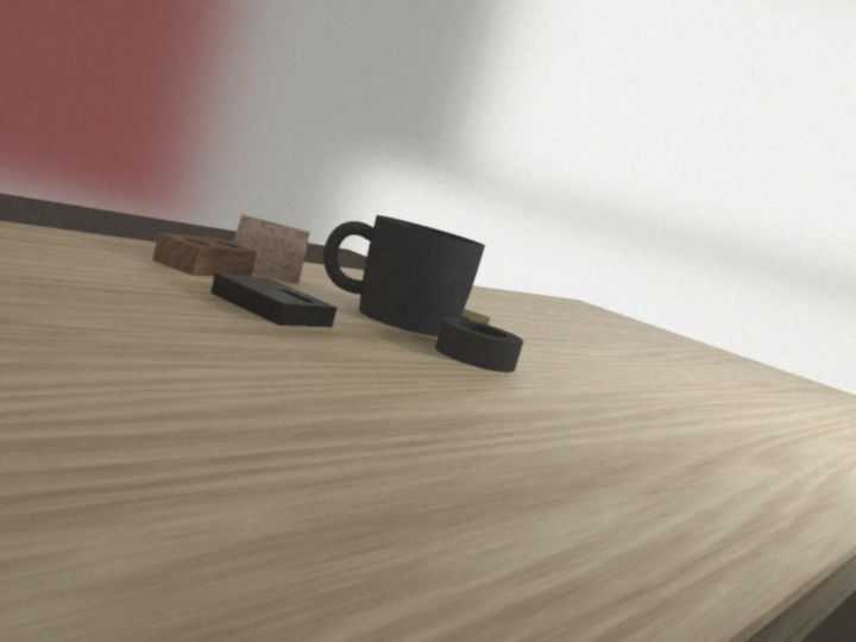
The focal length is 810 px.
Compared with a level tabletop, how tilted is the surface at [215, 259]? 90°
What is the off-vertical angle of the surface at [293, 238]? 48°
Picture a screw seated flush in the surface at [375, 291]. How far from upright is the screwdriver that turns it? 83°
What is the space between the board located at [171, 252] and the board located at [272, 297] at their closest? 0.042 m
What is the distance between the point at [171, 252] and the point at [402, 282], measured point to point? 0.152 m
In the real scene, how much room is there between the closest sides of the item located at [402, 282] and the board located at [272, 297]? 0.044 m
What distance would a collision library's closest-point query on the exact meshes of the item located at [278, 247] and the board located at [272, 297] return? 0.080 m
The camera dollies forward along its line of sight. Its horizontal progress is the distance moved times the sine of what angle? 81°
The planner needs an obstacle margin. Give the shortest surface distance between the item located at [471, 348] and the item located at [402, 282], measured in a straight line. 0.017 m
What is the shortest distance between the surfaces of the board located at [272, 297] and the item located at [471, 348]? 0.067 m
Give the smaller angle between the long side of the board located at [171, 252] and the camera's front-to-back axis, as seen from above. 23°
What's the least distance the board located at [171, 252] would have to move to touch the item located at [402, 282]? 0.057 m
